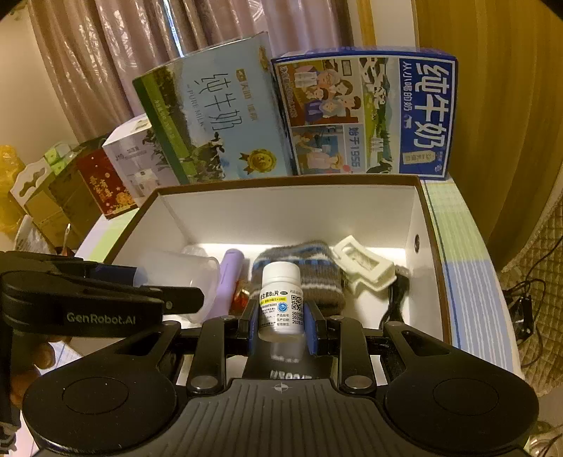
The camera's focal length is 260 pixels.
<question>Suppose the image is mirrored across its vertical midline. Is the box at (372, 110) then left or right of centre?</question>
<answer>left</answer>
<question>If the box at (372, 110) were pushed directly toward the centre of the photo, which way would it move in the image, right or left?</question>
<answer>left</answer>
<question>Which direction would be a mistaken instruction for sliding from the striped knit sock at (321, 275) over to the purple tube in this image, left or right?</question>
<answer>right</answer>
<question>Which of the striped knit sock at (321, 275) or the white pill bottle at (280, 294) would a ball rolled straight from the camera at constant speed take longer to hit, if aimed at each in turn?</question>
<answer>the striped knit sock</answer>
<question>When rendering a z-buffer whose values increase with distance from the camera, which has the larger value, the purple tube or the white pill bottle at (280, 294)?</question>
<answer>the purple tube</answer>
